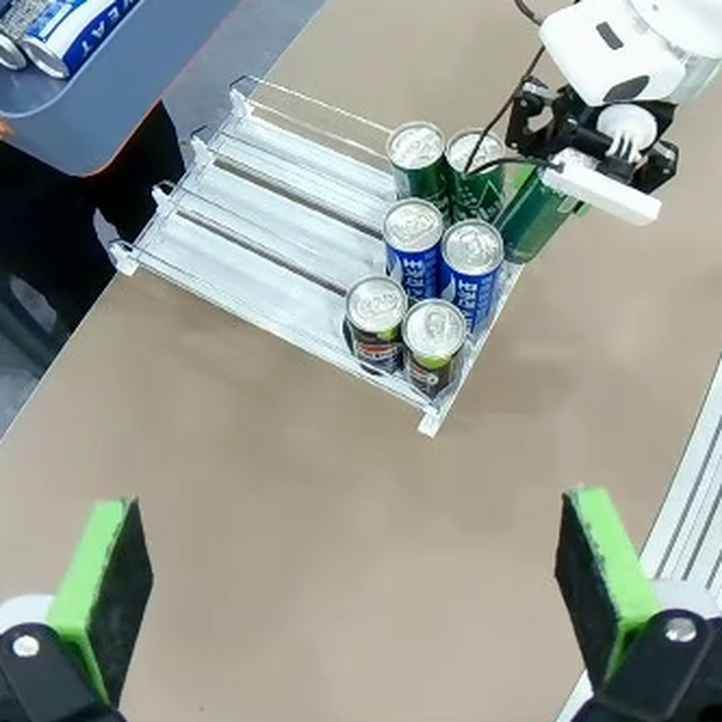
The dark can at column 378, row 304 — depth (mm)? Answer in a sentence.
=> Relative to the camera, the dark can at column 378, row 304 sits at a depth of 637 mm.
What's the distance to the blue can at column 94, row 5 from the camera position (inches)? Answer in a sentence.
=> From where the picture was taken, the blue can at column 94, row 5 is about 23.7 in away.
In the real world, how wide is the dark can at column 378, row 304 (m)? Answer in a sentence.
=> A gripper closing on the dark can at column 378, row 304 needs an opening of about 0.046 m.
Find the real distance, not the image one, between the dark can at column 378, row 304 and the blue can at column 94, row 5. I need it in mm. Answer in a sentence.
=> In the real scene, the dark can at column 378, row 304 and the blue can at column 94, row 5 are separated by 345 mm, point to point.
